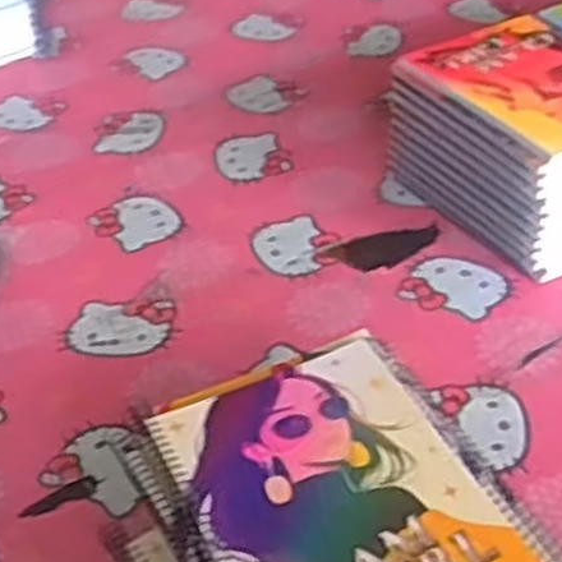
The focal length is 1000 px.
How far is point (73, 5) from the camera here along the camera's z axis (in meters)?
1.304

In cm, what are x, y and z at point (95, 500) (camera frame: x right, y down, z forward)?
(-12.5, 14.7, 67.0)

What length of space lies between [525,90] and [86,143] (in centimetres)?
45.1

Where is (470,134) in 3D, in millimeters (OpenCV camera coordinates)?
(154, -119, 825)

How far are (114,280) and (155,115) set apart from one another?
0.282m

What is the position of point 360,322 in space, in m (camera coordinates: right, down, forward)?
(0.062, 0.032, 0.786)

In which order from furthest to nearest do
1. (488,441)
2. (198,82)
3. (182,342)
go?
(198,82) > (182,342) > (488,441)

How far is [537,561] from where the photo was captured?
1.681ft

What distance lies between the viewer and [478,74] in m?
0.861

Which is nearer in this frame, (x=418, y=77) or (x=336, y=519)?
(x=336, y=519)

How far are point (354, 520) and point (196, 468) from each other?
9.4cm

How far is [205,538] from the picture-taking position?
530mm

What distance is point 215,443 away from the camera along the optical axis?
578 mm

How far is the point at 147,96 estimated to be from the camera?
1.114 meters

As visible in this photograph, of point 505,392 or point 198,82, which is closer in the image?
point 505,392

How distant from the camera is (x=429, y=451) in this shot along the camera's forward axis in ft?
1.858

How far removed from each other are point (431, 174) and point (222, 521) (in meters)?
0.452

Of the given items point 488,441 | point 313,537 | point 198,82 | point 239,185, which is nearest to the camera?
point 313,537

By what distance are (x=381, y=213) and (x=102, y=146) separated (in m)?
0.309

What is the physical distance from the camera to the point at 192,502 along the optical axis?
0.547m

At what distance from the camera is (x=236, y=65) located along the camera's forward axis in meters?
1.158

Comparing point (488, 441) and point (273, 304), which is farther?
point (273, 304)

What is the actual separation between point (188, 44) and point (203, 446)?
0.741 meters
